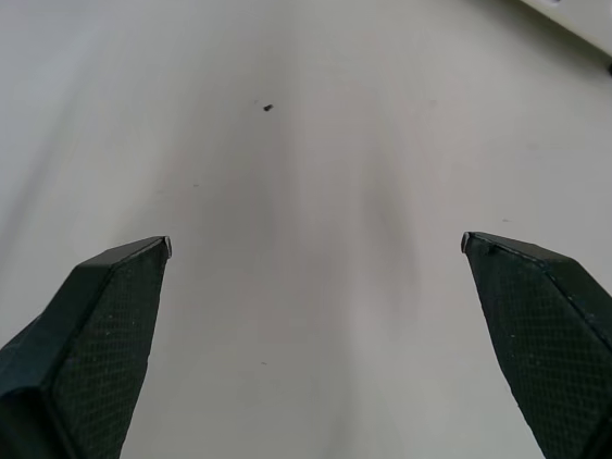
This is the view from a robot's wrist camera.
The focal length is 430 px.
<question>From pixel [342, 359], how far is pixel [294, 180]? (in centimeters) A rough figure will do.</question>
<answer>roughly 7 centimeters</answer>
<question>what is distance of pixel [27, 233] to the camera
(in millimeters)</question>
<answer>roughly 148 millimeters</answer>
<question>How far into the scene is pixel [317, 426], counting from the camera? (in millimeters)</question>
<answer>roughly 121 millimeters</answer>
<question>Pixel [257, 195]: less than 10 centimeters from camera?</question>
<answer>no</answer>
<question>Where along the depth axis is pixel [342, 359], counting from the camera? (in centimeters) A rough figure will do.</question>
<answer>roughly 13 centimeters</answer>
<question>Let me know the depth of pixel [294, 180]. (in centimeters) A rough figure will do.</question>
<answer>roughly 17 centimeters</answer>
